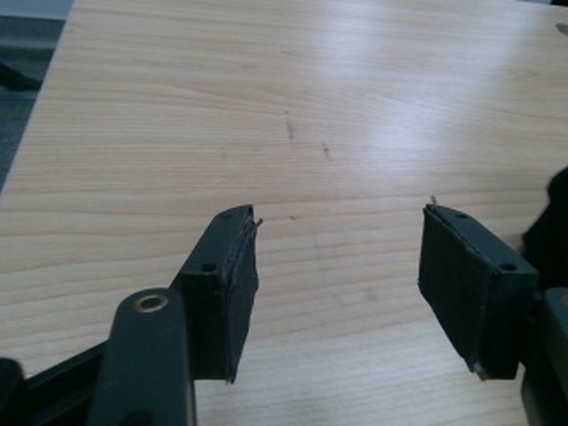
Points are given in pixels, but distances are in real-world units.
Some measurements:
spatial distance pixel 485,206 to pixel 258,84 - 0.172 meters.
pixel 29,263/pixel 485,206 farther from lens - Pixel 485,206.
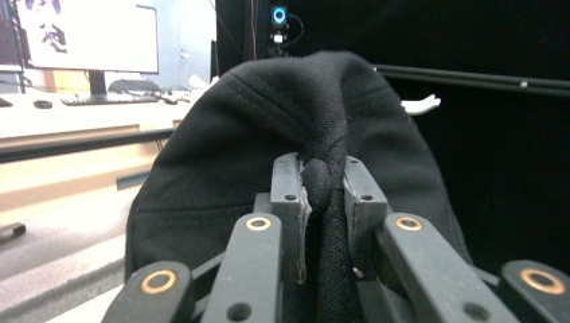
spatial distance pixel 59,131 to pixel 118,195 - 0.432 meters.
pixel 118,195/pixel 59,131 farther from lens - Pixel 118,195.
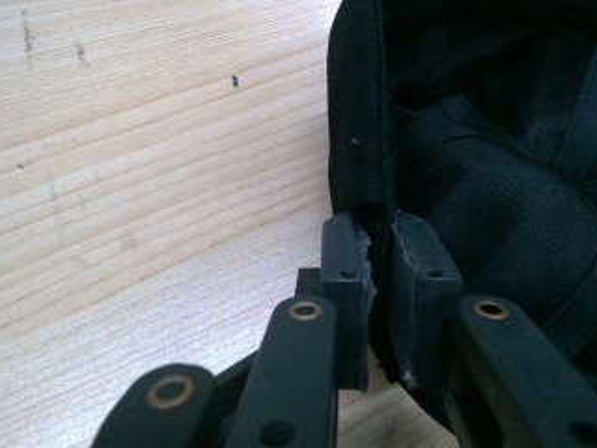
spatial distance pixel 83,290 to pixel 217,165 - 0.063 meters.
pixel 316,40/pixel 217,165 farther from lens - Pixel 316,40.
